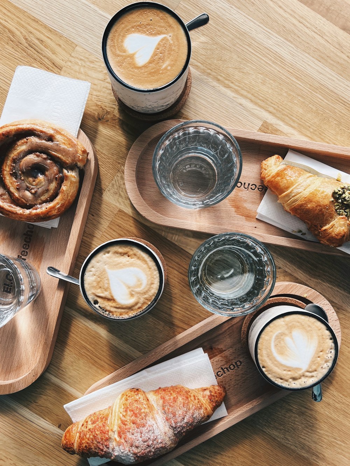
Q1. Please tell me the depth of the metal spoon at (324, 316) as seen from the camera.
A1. 19.9 inches.

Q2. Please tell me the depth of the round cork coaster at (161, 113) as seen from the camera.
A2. 20.2 inches.

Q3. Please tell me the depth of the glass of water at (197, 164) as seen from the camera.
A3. 20.9 inches.

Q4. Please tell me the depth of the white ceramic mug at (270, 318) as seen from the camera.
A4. 18.7 inches.

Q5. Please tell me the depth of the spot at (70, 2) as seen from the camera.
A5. 20.9 inches.

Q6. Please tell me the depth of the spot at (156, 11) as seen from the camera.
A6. 17.9 inches.

